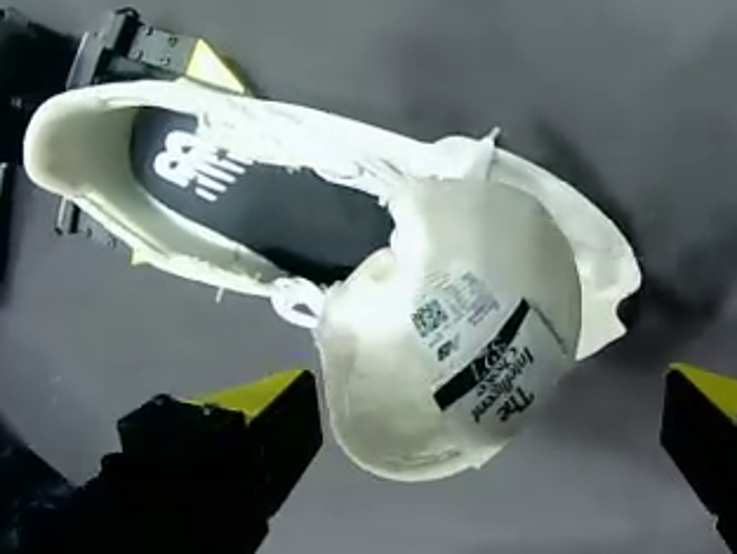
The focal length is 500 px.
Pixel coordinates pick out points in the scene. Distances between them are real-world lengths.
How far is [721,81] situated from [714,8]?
0.042m

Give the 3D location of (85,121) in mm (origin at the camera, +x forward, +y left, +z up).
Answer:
(204, 139, 65)

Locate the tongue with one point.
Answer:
[460,338]

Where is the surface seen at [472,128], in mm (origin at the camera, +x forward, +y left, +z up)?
(242, -52, 76)

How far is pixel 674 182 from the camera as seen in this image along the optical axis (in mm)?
216

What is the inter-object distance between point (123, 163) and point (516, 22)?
226 mm

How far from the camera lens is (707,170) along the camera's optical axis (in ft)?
0.686

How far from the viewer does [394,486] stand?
30.2 cm

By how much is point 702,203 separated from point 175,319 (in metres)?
0.330

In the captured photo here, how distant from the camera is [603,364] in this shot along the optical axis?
0.248 m

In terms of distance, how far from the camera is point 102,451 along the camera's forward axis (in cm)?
39.0

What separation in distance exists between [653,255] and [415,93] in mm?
152

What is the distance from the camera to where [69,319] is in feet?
1.195

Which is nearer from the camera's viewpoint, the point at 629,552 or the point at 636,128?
the point at 636,128

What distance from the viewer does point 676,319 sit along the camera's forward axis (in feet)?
0.756

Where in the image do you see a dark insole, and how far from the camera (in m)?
(227, 168), 0.243 m

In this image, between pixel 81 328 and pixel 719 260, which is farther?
pixel 81 328

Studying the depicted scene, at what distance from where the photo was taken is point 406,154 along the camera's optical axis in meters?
0.193
